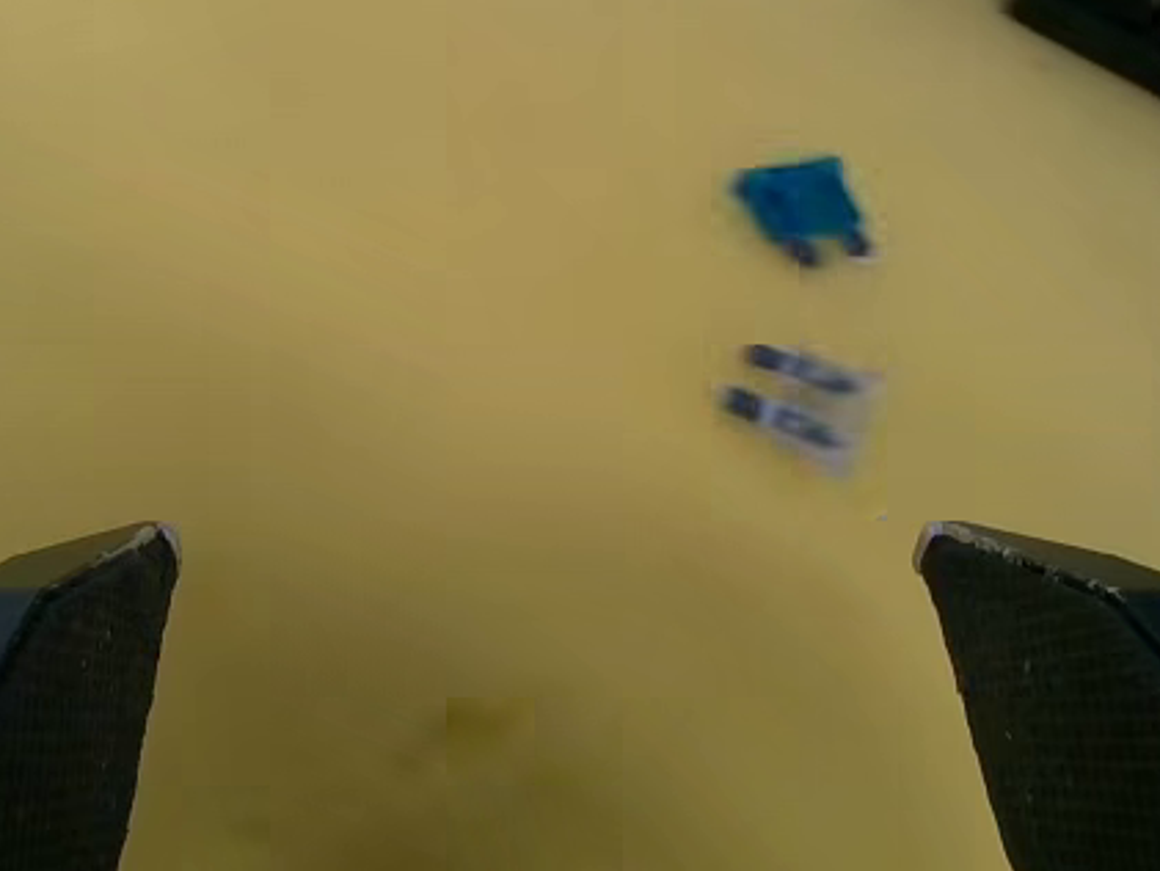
<question>What depth does the camera see the teal fuse @ (x=800, y=202) at (m)? Number only.</question>
<answer>0.171</answer>
<question>Quick check: width of the teal fuse @ (x=800, y=202) (m)? Number only.</question>
<answer>0.017</answer>
